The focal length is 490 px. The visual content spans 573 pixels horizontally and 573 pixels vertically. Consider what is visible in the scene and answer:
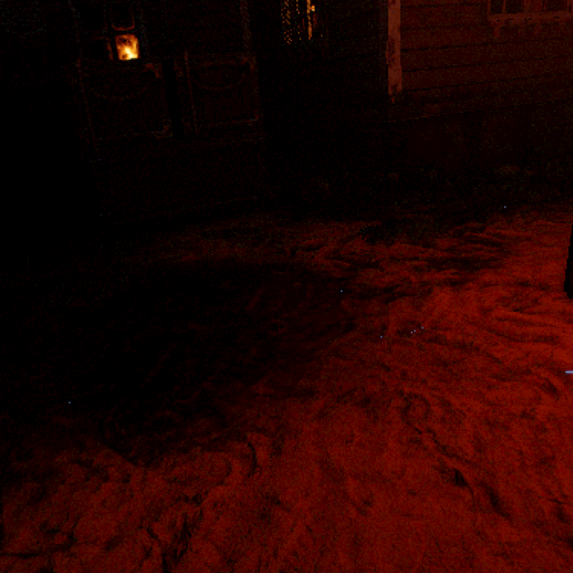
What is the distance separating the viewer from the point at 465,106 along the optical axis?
5667mm

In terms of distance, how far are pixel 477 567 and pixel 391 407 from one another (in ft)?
2.60

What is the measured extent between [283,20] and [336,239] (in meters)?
4.46

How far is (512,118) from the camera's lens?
20.6 ft

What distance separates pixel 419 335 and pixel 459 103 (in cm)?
391

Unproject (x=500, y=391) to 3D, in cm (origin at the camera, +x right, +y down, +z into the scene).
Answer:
(98, 47, 228)

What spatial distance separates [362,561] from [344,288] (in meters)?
2.12

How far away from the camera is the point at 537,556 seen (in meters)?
1.55

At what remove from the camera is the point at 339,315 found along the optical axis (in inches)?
123

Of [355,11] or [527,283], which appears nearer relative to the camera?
[527,283]

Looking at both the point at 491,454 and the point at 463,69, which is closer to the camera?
the point at 491,454

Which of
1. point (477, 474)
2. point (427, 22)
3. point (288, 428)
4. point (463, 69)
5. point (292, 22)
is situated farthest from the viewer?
point (292, 22)

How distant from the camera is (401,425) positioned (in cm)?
215

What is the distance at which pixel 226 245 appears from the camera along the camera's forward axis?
4.67m

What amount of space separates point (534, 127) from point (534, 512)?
614 cm

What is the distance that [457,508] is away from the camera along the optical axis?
1.74 m

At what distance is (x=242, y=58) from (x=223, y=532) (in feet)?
16.4

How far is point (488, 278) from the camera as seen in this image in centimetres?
342

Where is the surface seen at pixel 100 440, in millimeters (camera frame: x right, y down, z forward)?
(-830, 678, 2217)

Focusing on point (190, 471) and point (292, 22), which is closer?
point (190, 471)

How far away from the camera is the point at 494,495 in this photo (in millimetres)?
1777

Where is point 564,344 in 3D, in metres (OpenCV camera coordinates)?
(1.47, 0.30, 2.61)

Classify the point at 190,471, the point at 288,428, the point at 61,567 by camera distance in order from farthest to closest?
the point at 288,428
the point at 190,471
the point at 61,567
